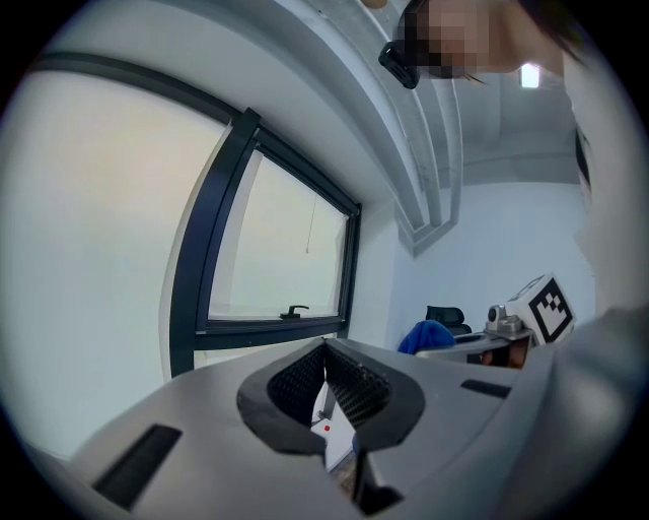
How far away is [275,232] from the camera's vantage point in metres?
0.695

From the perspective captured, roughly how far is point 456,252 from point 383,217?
1.179 meters

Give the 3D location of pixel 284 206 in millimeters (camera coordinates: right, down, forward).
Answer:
(-196, -276, 732)

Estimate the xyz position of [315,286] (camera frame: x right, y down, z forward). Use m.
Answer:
(-0.044, 0.150, 0.894)

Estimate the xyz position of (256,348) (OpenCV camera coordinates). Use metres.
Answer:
(-0.290, 0.377, 0.576)

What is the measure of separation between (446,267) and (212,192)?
80.55 inches

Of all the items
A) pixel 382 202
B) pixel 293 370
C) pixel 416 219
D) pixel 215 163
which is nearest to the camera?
pixel 293 370

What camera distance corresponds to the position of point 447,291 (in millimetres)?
1386

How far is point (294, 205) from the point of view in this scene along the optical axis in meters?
0.778

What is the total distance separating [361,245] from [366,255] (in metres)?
0.088

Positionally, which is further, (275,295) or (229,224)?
(275,295)

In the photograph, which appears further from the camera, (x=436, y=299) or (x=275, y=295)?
(x=436, y=299)

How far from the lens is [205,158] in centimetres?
41.8

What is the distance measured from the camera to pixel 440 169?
4.692 ft

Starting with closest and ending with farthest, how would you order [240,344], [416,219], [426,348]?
[426,348]
[240,344]
[416,219]

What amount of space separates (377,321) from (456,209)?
141.4 cm

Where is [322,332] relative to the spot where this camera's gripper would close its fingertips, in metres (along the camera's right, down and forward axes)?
(-0.010, 0.359, 0.729)

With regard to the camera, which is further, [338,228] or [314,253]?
[338,228]

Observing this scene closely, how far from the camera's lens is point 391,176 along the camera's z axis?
3.368 feet

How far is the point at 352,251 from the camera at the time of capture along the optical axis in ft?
3.480

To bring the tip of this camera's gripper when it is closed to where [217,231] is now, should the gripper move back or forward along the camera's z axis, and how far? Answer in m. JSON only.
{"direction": "forward", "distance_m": 0.326}

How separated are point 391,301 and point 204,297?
921 millimetres

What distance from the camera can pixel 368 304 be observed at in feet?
3.065

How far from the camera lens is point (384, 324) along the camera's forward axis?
83.9cm

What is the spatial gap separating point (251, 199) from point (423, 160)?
1.084 metres

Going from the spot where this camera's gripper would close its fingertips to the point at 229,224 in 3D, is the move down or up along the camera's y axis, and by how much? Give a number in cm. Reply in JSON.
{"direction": "up", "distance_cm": 19.6}

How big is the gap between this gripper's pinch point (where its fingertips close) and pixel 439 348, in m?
0.126
